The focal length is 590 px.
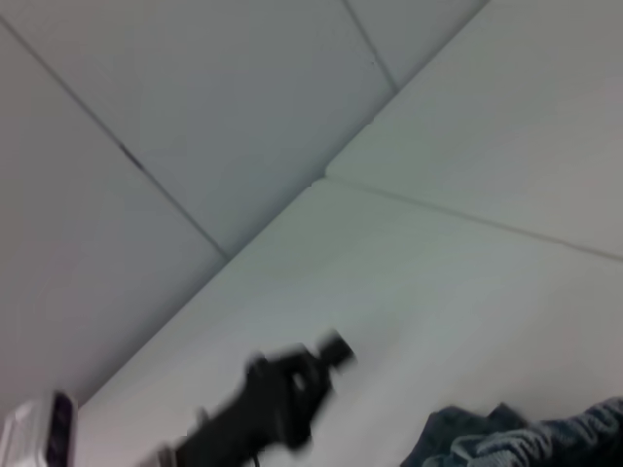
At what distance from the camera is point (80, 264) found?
776 millimetres

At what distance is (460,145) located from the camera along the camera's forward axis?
756 mm

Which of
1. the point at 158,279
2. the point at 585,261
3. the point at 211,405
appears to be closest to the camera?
the point at 585,261

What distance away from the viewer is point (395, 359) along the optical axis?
562 millimetres

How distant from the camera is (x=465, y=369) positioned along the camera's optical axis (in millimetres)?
510

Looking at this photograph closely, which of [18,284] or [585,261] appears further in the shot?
[18,284]

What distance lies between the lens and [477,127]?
2.504 feet

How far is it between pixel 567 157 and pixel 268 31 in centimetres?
43.4

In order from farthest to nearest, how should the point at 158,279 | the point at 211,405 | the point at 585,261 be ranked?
the point at 158,279 → the point at 211,405 → the point at 585,261

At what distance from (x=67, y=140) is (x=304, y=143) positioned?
0.338m

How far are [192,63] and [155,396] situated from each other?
43.1 centimetres

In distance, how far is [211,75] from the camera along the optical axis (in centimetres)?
79.9

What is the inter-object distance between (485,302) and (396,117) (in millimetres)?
431

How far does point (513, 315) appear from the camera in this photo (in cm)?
52.2

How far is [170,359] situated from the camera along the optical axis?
778 mm

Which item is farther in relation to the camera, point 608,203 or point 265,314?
point 265,314

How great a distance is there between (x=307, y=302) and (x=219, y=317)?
0.481 ft

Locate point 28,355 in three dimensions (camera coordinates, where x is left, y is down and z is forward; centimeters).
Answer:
(37.5, 15.7, 77.3)

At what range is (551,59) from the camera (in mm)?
778

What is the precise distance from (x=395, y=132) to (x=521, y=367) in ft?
1.549

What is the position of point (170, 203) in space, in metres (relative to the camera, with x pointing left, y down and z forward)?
(0.204, -0.043, 0.820)

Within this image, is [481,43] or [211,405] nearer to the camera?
[211,405]

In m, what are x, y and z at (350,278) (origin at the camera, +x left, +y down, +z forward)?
(-0.038, 0.051, 0.687)
